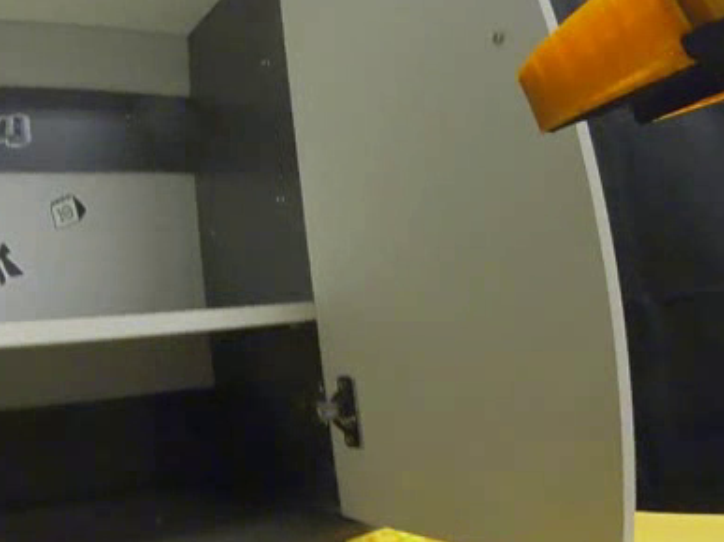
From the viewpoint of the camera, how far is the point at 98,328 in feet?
1.182

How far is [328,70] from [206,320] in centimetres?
24.5

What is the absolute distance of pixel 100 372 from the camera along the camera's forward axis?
23.38 inches

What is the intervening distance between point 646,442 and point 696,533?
0.536 metres

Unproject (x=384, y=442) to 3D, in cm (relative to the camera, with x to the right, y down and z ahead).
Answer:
(1.7, 14.3, 42.5)

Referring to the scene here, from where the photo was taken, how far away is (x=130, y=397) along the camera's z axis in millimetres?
611

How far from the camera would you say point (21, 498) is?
0.525 metres

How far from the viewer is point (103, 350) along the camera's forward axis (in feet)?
1.966

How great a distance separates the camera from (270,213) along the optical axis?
1.847 ft

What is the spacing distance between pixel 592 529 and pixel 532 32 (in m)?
0.319

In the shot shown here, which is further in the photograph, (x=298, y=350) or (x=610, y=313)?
(x=298, y=350)

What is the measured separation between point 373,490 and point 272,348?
0.612 ft

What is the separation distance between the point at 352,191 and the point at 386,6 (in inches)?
6.33

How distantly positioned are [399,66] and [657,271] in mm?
823

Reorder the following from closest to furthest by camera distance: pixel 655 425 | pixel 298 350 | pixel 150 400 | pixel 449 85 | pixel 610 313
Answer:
pixel 610 313 < pixel 449 85 < pixel 298 350 < pixel 150 400 < pixel 655 425

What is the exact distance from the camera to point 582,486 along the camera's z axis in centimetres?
29.8

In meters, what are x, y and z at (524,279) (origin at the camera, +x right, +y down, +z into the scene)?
(0.092, 0.005, 0.328)

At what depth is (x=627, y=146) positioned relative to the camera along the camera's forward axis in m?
1.052

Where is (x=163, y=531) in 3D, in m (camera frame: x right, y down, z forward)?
(-0.172, 0.259, 0.457)

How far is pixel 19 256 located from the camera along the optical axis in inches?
22.89

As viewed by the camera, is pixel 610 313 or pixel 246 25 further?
pixel 246 25

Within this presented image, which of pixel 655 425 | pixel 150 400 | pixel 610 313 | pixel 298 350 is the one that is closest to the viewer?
pixel 610 313

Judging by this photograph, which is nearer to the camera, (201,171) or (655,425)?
(201,171)
